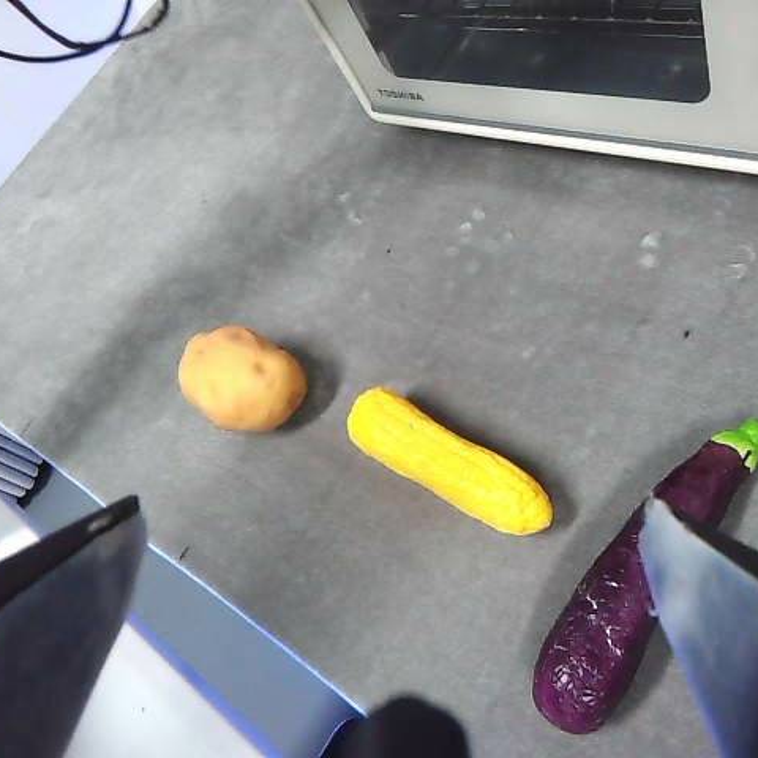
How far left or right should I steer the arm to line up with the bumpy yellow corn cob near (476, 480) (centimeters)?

4.1 cm to the right.

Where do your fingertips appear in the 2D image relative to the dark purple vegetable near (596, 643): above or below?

In the 2D image, the fingertips are above the dark purple vegetable near (596, 643).

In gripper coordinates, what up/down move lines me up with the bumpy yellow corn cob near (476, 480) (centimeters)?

The gripper's vertical error to the bumpy yellow corn cob near (476, 480), expressed in its own frame, is 10.6 cm down.

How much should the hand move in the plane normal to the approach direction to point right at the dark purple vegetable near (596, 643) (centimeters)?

You'd move 8.2 cm to the right and 13.6 cm down.

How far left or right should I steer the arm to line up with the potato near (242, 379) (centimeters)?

9.3 cm to the left.

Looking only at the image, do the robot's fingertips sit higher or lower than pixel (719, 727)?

The robot's fingertips are higher in the image.

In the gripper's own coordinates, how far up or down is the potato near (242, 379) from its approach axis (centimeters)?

The TCP, moving up or down in the gripper's frame to center on the potato near (242, 379), needs to go 8.6 cm down.

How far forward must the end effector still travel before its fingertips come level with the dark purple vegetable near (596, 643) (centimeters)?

11.8 cm or so.

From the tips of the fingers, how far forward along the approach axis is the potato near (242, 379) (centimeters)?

28.7 cm along the approach axis.

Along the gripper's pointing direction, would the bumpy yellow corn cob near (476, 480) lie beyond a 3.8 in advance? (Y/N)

Y

